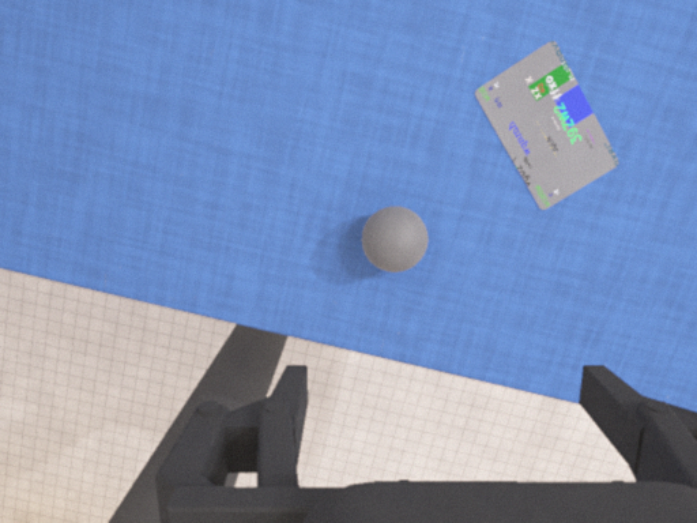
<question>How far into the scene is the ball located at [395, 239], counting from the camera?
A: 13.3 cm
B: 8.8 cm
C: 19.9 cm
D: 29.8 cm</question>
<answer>D</answer>
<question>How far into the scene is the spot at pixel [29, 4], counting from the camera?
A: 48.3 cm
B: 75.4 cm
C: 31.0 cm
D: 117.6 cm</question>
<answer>C</answer>
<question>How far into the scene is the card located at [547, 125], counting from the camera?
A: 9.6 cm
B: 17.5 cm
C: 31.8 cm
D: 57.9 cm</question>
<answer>C</answer>
